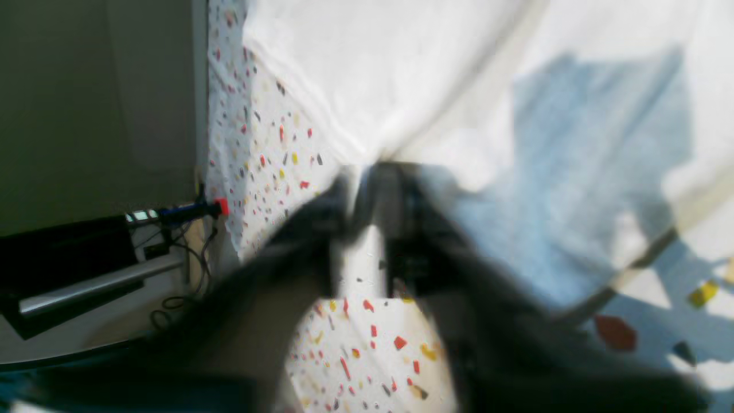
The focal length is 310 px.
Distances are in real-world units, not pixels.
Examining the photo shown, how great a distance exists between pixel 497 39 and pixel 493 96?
0.070 feet

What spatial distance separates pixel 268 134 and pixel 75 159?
405mm

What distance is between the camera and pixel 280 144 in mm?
317

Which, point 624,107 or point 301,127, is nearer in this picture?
point 624,107

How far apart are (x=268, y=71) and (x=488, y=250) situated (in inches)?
10.57

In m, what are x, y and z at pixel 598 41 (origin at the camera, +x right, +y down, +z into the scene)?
(0.071, -0.053, 0.097)

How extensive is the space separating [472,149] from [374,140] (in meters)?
0.072

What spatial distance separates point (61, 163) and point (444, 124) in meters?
0.635

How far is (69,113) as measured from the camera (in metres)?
0.459

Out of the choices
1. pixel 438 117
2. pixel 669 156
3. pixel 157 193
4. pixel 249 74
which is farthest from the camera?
pixel 157 193

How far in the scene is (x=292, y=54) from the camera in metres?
0.252

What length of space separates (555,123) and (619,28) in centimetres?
3.1

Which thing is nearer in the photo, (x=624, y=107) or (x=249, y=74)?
(x=624, y=107)

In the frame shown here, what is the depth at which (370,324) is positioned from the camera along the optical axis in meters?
0.242

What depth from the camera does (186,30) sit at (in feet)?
1.571

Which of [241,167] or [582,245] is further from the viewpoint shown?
[241,167]

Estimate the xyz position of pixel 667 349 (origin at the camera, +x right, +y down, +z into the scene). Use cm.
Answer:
(9.4, 4.5, 9.8)

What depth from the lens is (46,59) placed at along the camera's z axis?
0.410 meters

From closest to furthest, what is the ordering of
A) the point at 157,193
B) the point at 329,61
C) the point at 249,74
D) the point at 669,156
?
1. the point at 669,156
2. the point at 329,61
3. the point at 249,74
4. the point at 157,193

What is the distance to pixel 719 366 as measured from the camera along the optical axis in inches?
3.49

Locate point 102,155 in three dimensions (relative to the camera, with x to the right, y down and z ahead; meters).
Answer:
(-0.456, -0.092, 0.519)

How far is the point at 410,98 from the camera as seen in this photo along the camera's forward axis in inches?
6.54

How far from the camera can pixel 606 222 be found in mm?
105
